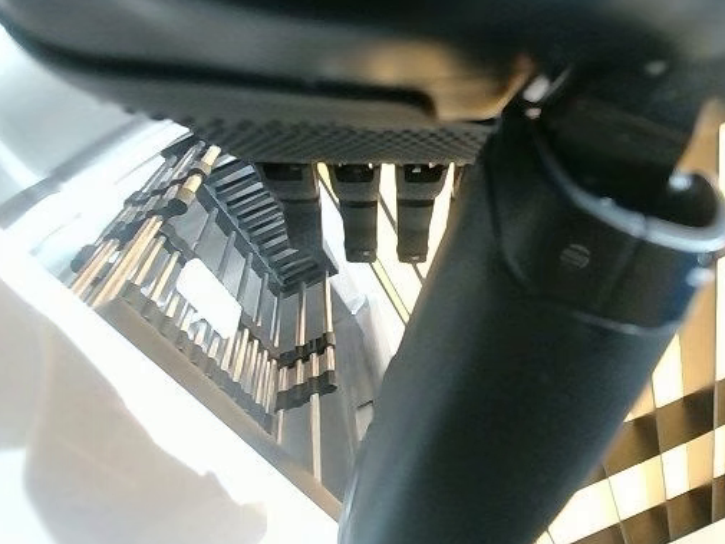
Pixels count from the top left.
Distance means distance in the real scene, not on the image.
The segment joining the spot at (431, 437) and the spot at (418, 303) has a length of 2 cm.
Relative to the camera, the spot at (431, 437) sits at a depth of 6 cm.
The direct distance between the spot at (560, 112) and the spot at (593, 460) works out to 5 cm.
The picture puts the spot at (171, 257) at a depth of 40 cm.
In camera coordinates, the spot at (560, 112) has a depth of 5 cm.
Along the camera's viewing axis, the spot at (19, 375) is 11 cm out.
